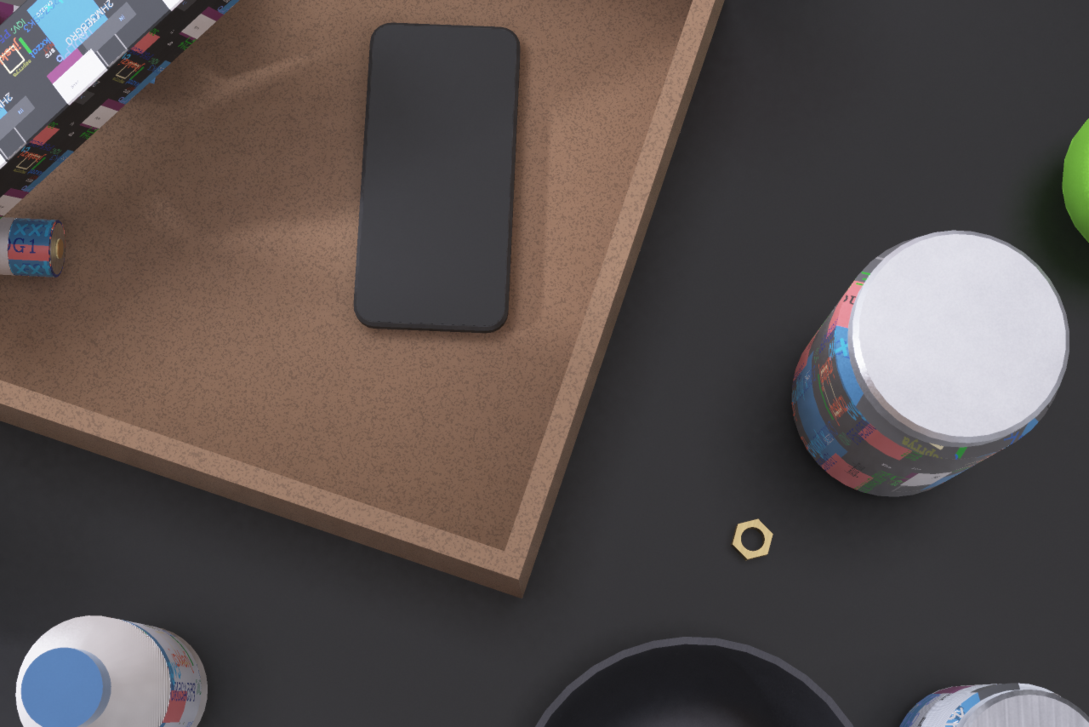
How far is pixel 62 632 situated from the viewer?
0.688m

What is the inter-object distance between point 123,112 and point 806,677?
15.88 inches

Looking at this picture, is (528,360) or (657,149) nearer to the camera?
(657,149)

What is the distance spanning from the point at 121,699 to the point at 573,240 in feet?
0.957

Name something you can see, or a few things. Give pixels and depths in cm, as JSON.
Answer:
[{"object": "jar", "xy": [931, 363], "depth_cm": 65.9}, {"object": "bottle", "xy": [111, 677], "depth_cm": 66.9}]

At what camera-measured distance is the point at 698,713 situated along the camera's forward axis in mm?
772

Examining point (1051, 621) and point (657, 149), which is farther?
point (1051, 621)

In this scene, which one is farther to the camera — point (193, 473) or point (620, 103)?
point (620, 103)

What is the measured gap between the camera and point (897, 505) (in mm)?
798

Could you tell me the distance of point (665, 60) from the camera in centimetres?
83.5

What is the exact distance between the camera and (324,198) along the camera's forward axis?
82.2cm

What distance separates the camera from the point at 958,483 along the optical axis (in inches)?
31.51

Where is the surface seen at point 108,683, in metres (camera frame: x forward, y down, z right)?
(0.661, 0.119, -0.162)

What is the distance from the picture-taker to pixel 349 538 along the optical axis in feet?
2.576

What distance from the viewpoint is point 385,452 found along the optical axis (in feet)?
2.624

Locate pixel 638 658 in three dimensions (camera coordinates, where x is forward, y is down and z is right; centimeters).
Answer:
(73.9, 12.2, 3.9)

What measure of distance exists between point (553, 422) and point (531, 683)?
0.155 meters

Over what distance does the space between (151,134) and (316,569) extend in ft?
0.711
